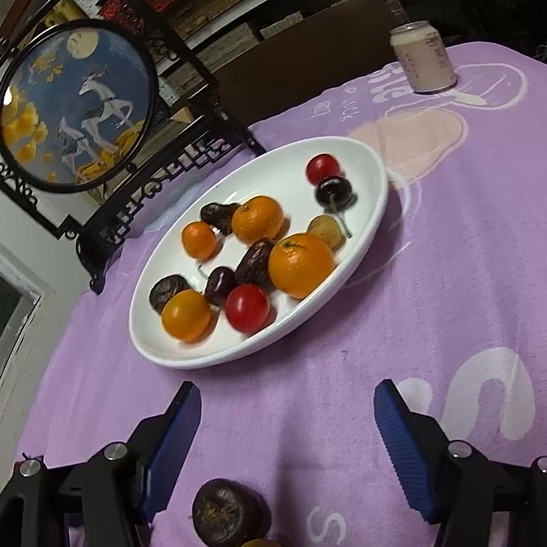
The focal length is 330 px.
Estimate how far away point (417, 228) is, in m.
0.200
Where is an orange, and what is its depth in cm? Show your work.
Location: (301, 260)
Edges: (276, 287), (321, 240)
Span in pixels = sqrt((321 - 276)^2 + (287 - 240)^2) = 65 px
Real span ≈ 3.9 cm
Depth = focal length * real span / span in pixels = 330 * 3.9 / 65 = 19.8 cm
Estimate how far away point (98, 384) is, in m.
0.316
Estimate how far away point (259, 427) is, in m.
0.180
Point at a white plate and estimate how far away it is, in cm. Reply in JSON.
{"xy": [277, 174], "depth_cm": 32.7}
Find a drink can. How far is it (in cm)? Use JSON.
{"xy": [418, 46], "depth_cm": 26.3}
